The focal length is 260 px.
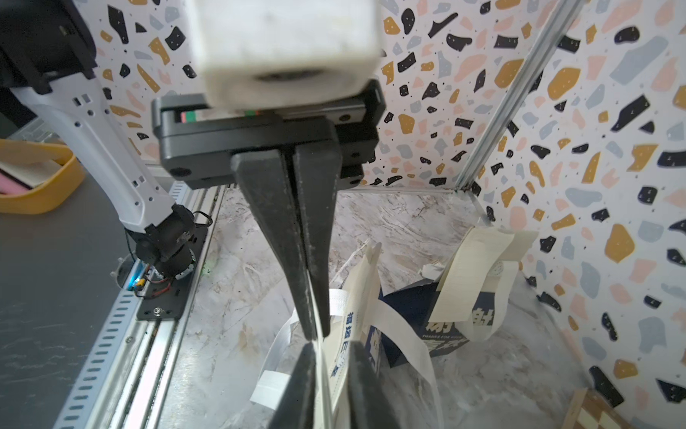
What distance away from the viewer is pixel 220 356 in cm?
41.7

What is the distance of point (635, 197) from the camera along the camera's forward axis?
1.473 feet

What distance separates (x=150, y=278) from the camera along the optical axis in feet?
1.542

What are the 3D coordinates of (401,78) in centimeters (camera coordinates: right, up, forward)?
(13.9, 30.4, 61.9)

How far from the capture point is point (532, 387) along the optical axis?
469 mm

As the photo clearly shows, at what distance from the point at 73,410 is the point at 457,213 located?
0.836 metres

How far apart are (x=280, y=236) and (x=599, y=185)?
64.0 cm

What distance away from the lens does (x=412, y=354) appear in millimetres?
262

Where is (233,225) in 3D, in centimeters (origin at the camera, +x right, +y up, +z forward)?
(-25.7, -2.3, 59.0)

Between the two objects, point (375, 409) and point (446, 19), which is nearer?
point (375, 409)

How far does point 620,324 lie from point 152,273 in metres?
0.849

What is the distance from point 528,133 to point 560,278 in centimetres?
31.8

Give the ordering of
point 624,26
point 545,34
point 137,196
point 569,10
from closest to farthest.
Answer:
1. point 137,196
2. point 624,26
3. point 569,10
4. point 545,34

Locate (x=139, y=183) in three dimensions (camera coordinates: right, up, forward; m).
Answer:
(-0.289, 0.041, 0.352)

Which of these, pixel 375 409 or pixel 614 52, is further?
pixel 614 52

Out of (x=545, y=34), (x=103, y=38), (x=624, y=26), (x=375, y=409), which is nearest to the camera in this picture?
(x=375, y=409)

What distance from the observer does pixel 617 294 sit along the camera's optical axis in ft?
1.555

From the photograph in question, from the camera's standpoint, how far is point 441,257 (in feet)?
2.053

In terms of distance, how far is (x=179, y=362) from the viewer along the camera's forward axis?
1.321ft

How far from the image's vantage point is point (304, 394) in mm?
70

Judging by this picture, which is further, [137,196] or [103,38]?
[103,38]

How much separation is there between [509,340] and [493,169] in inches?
17.01

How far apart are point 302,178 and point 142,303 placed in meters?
0.497
